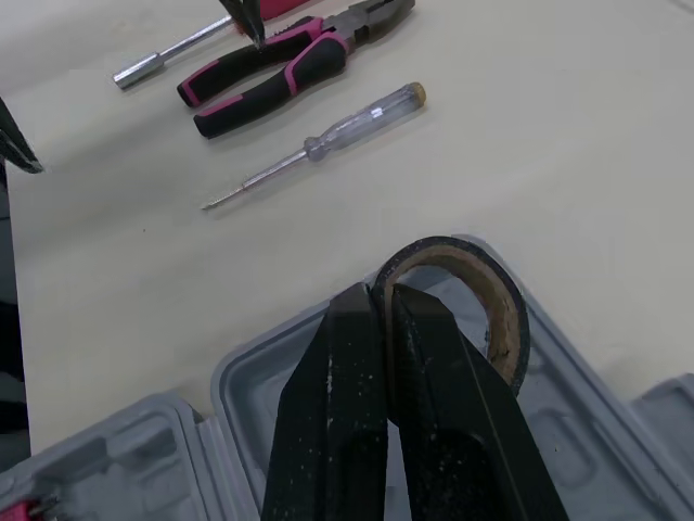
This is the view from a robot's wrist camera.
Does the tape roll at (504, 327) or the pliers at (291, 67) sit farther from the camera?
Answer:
Seen from the camera, of the tape roll at (504, 327) and the pliers at (291, 67) the further one is the pliers.
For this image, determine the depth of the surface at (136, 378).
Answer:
Measured from the camera, the surface at (136, 378) is 0.185 meters away.
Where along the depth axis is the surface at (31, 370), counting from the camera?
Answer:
Relative to the camera, the surface at (31, 370) sits at a depth of 0.197 meters.
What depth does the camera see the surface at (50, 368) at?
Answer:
The surface at (50, 368) has a depth from the camera of 0.196 meters.
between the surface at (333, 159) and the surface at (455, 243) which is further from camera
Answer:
Checking the surface at (333, 159) against the surface at (455, 243), the farther from the camera turns out to be the surface at (333, 159).
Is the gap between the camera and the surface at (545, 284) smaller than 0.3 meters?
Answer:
yes
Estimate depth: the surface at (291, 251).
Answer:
From the lens, the surface at (291, 251) is about 0.205 meters away.
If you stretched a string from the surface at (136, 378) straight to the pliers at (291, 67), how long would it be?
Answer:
Between the surface at (136, 378) and the pliers at (291, 67), the distance is 0.180 meters.
